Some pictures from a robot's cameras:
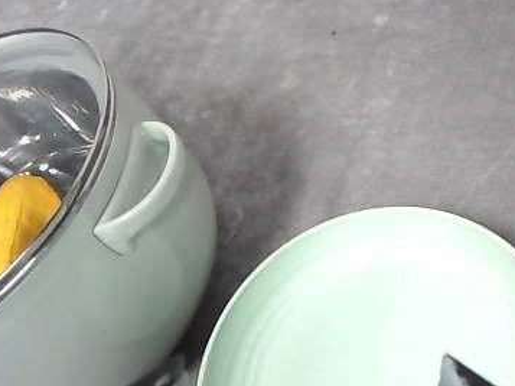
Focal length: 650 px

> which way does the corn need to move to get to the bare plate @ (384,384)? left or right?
Right.
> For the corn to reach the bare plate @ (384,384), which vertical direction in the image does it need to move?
Down.
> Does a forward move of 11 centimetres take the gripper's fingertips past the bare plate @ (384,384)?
Nope.
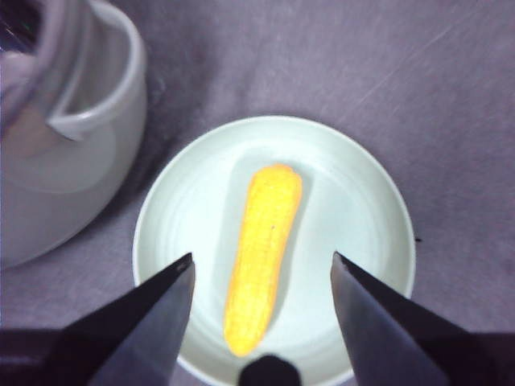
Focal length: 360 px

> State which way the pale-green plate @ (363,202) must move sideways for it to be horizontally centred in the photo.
Left.
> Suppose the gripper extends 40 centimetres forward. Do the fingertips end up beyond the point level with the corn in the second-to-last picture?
Yep.
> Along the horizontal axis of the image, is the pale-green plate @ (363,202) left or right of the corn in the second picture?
Right.
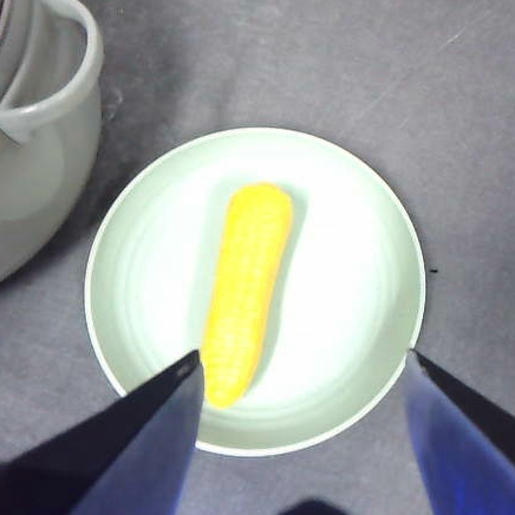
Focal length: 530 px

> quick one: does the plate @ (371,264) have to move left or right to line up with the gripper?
Left.
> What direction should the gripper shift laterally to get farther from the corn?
Right.
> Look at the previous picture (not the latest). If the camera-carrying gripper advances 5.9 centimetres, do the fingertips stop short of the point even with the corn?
Yep.
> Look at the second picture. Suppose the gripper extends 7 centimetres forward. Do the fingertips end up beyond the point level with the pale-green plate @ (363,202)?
Nope.
